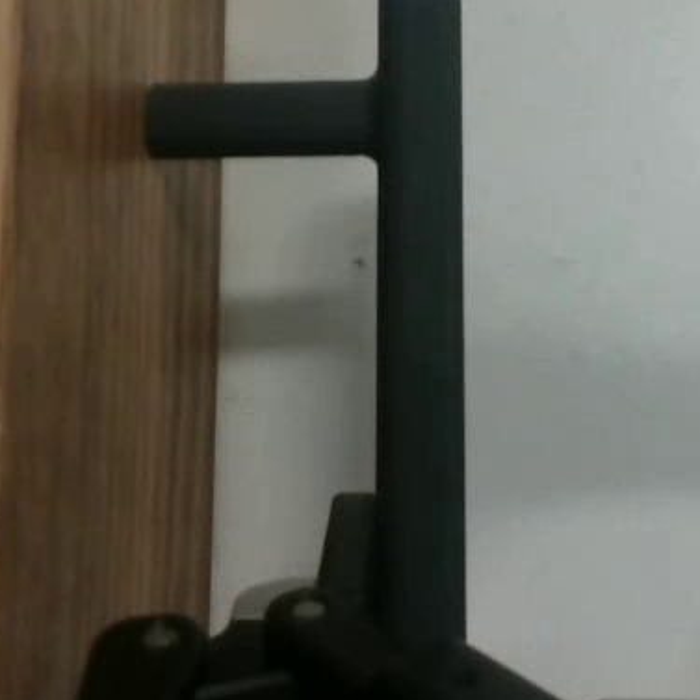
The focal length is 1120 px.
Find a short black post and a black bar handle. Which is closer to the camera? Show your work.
Short black post: pixel (257, 119), depth ≈ 17.3 cm
Black bar handle: pixel (420, 307), depth ≈ 15.1 cm
Depths: 15.1 < 17.3
Closer: black bar handle
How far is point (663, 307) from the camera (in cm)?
25.9
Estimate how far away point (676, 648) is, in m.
0.247
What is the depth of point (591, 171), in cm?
26.5
